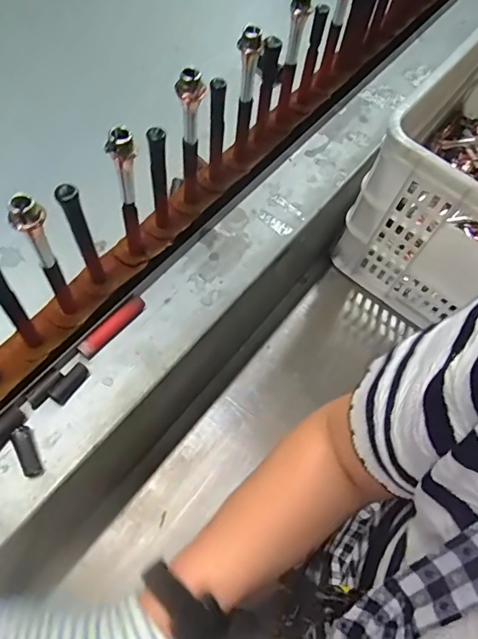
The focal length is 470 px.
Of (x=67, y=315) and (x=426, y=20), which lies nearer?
(x=67, y=315)

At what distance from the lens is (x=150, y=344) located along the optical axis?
54.1 cm

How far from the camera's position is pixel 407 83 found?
85.9 cm

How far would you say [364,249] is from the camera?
0.776 meters

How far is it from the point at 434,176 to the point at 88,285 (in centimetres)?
42.9

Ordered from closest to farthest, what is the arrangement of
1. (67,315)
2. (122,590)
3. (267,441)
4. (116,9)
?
(67,315) → (122,590) → (267,441) → (116,9)

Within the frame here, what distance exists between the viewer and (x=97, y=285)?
1.773 feet

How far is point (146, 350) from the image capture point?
0.538m

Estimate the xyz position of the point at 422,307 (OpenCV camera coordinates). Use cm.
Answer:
(30.5, -1.9, 78.9)

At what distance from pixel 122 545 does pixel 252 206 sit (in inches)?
18.90

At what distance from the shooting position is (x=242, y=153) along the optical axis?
0.660 m

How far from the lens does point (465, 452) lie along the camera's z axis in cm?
21.4

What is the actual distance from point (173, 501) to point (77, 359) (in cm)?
24.8

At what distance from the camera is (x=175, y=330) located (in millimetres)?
552

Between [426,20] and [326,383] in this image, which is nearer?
[326,383]

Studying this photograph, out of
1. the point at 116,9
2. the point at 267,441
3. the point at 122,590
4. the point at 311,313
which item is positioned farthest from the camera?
the point at 116,9

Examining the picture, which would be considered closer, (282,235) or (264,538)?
(264,538)

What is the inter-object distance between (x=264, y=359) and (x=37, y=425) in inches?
14.19

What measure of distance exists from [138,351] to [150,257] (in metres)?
0.115

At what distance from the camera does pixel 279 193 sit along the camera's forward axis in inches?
26.62

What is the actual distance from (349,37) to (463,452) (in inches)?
33.40

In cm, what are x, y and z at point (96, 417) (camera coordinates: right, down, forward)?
(-14.9, 10.2, 49.5)

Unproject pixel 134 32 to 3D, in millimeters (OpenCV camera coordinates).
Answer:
(-299, -821, 1362)
